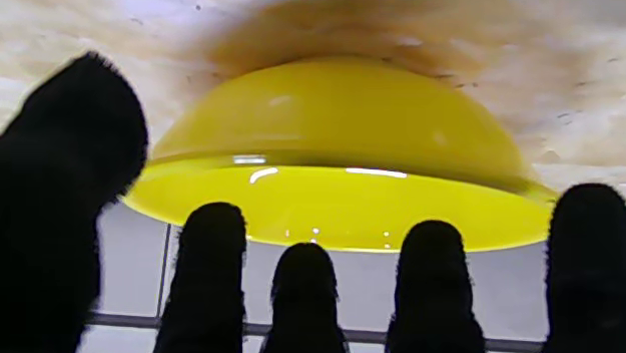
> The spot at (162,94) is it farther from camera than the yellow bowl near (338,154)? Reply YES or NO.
YES
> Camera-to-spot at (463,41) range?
Approx. 16.2cm
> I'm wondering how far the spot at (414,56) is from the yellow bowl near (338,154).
Approx. 6.0cm
